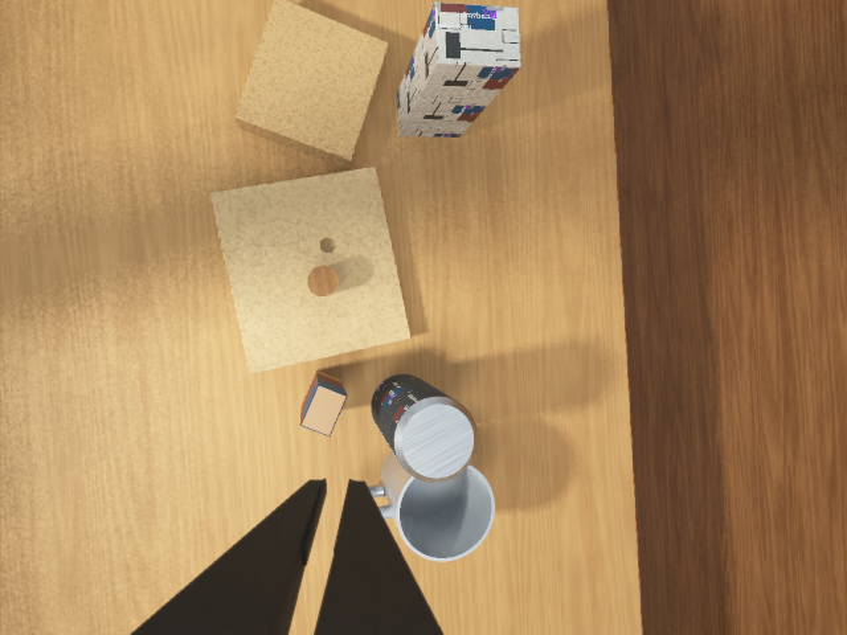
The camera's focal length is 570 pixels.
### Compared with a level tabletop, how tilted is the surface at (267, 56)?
0°.

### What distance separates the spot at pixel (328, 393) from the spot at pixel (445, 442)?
85 mm.

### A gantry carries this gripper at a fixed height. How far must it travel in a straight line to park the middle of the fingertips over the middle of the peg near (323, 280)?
66 mm.

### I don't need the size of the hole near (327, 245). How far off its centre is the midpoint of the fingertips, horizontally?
96 mm.

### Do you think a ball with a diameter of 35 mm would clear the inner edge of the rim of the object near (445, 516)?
Yes.

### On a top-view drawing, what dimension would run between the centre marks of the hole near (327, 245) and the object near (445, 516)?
207 mm.

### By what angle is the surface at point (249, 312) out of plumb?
90°.

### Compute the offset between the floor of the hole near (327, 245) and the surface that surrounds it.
9 mm.

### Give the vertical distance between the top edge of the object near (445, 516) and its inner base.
77 mm.

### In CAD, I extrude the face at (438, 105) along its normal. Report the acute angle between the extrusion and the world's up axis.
90°.

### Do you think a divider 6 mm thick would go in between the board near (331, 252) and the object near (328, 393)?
Yes.

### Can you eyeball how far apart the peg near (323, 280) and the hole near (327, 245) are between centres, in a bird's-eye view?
30 mm.

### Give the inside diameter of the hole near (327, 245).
12 mm.

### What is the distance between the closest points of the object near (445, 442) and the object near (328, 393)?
29 mm.

